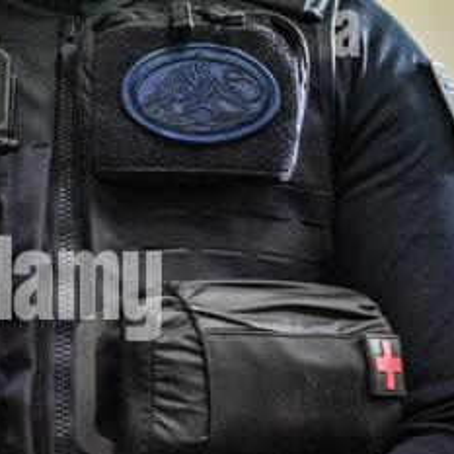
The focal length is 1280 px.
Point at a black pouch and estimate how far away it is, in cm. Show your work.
Position in the image: (252, 394)
Edge pixels: (80, 425), (400, 367)
Size in the image = sqrt((400 - 80)^2 + (425 - 367)^2) = 325 px
Physical size: about 20.1 cm
Distance = focal length * physical size / size in the image = 1280 * 20.1 / 325 = 79.2 cm
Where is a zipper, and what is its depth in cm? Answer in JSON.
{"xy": [63, 301], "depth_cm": 83.7}
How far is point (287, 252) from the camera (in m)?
0.869
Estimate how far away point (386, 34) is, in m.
0.916
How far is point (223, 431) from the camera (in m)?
0.777
